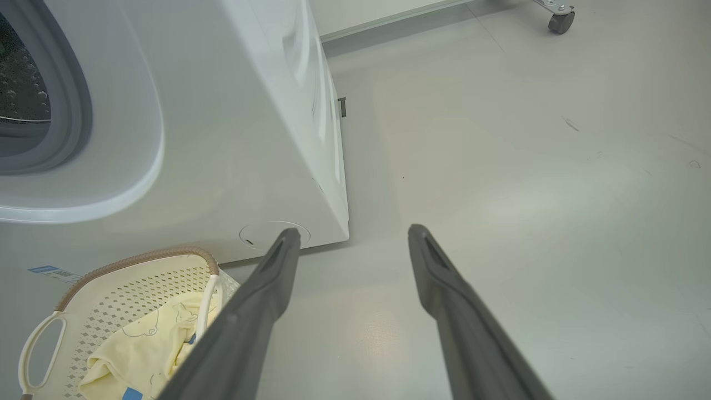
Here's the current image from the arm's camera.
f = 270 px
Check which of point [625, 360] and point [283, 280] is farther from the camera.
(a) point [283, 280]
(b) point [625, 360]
b
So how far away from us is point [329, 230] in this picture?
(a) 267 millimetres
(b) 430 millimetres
b
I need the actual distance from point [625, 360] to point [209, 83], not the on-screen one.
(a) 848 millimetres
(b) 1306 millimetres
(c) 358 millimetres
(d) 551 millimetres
d
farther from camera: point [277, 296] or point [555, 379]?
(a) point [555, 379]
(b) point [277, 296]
a
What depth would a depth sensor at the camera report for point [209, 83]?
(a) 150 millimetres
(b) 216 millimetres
b
